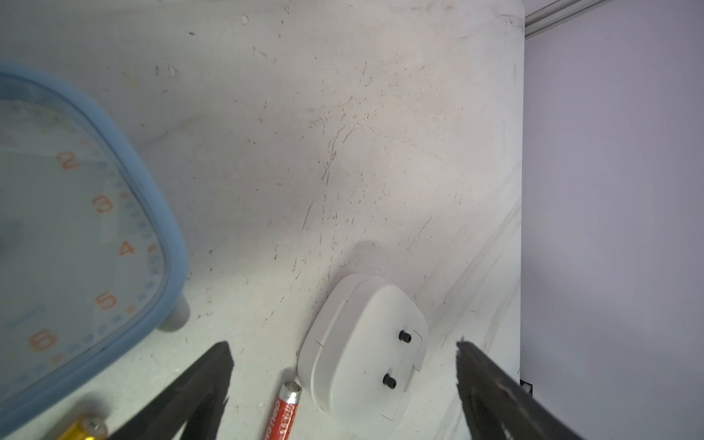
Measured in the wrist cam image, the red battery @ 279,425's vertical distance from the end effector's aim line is 9cm down.
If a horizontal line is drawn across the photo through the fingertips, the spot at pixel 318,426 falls below it.
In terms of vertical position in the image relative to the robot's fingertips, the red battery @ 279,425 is further down.
